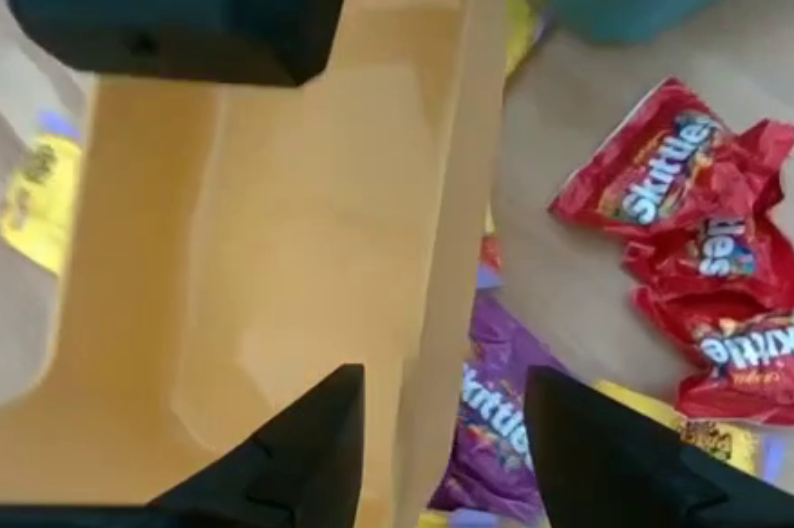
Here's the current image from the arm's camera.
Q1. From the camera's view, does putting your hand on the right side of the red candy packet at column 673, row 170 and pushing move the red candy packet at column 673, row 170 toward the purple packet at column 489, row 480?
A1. yes

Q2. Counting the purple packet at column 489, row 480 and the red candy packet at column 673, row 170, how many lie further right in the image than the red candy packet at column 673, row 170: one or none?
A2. none

